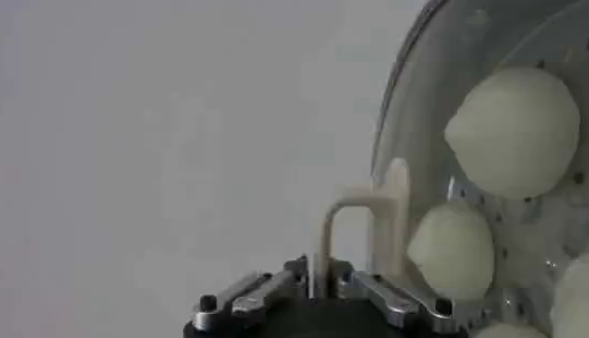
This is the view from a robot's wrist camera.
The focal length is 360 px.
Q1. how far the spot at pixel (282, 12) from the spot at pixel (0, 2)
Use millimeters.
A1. approx 353 mm

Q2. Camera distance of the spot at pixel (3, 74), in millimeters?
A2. It's roughly 469 mm from the lens.

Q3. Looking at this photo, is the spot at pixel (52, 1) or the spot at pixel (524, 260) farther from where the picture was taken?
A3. The spot at pixel (52, 1).

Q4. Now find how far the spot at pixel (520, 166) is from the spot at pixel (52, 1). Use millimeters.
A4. 545 mm or so.

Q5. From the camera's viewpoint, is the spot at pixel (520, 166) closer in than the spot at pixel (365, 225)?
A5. Yes.

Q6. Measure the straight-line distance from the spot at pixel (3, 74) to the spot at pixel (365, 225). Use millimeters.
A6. My estimate is 529 mm.

